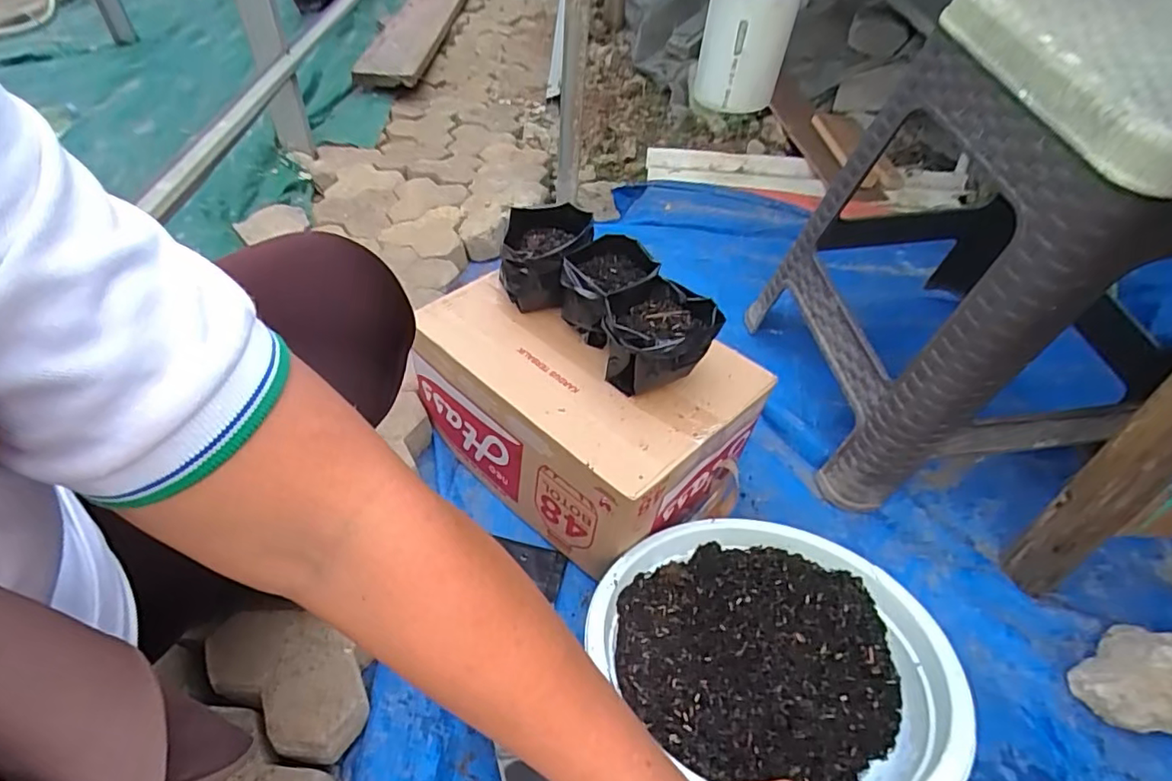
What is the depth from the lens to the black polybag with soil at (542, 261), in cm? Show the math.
Edges: (545, 205), (545, 309)
Physical span across the view ≈ 12.8 cm
Apparent span = 309 - 205 = 104 px
Focal length ≈ 590 px
Depth = focal length · physical span / apparent span = 590 · 12.8 / 104 = 72.6 cm
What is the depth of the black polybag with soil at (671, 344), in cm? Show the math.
Edges: (603, 322), (724, 322)
Physical span across the view ≈ 13.0 cm
Apparent span = 724 - 603 = 121 px
Depth = focal length · physical span / apparent span = 590 · 13.0 / 121 = 63.4 cm
